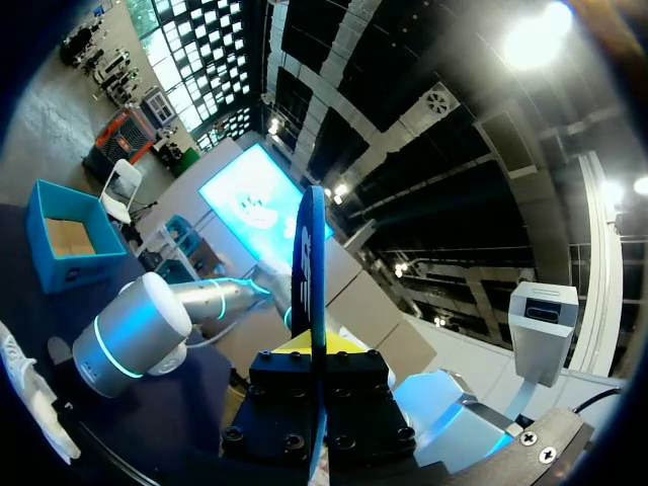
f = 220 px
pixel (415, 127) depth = 15.6 ft
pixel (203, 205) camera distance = 7.0 ft
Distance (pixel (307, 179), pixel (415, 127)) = 19.4 ft
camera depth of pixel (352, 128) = 20.2 ft
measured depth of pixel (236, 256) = 6.6 ft
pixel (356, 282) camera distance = 7.2 ft
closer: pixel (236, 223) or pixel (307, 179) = Pixel (236, 223)
